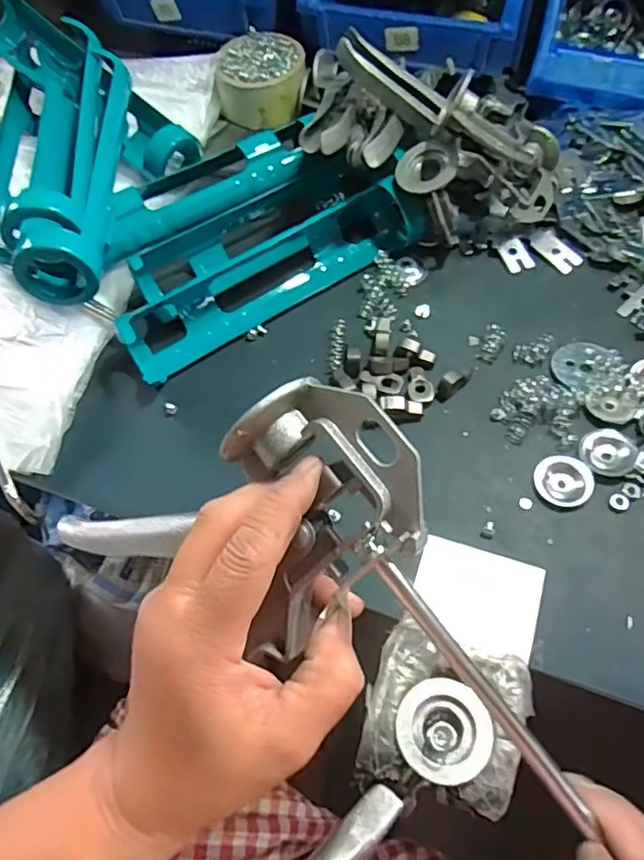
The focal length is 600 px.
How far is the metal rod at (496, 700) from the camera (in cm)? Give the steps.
Opposite edges: (379, 558), (599, 839)
Actual size ≈ 12.6 cm
Size in pixels = √((599 − 379)² + (839 − 558)²) = 357 px
Depth = focal length × actual size ÷ size in pixels = 600 × 12.6 ÷ 357 = 21.2 cm
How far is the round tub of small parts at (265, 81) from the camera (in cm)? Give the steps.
Opposite edges: (259, 32), (259, 130)
Actual size ≈ 9.5 cm
Size in pixels = 130 − 32 = 98 px
Depth = focal length × actual size ÷ size in pixels = 600 × 9.5 ÷ 98 = 58.2 cm
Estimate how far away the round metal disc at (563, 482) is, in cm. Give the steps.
Opposite edges: (532, 482), (595, 482)
Actual size ≈ 4.0 cm
Size in pixels = 595 − 532 = 63 px
Depth = focal length × actual size ÷ size in pixels = 600 × 4.0 ÷ 63 = 38.1 cm
